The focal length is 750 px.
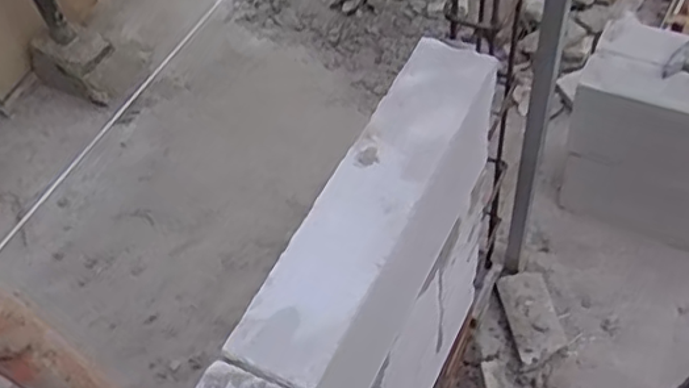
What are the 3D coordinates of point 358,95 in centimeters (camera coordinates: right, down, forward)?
(3.8, -26.5, 202.6)

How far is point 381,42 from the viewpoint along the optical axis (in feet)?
6.73

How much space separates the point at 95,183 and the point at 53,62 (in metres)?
0.37

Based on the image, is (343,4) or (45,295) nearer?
(45,295)

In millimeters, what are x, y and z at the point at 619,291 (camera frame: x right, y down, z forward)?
(580, 205, 1543)

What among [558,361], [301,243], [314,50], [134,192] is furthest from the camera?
[314,50]

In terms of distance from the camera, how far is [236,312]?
1.70 m

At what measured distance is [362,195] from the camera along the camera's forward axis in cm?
79.2

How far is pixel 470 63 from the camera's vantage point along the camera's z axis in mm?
871

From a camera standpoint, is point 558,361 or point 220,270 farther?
point 220,270

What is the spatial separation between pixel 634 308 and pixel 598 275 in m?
0.10

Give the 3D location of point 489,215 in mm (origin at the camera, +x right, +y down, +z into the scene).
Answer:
(278, 40, 1418)

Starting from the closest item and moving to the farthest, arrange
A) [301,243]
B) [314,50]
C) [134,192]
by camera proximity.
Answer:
[301,243] → [134,192] → [314,50]

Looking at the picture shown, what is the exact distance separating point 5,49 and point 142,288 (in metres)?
0.75

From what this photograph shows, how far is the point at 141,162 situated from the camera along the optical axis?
1.91 metres

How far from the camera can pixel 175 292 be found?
5.643ft

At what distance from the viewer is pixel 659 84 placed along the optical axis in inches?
53.06

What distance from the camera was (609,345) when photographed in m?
1.51

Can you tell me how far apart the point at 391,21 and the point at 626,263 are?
91.5 centimetres

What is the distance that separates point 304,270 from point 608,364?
97.5cm

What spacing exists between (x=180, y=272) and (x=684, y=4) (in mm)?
1313

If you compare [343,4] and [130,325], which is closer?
[130,325]

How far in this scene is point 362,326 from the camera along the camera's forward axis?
89.3cm
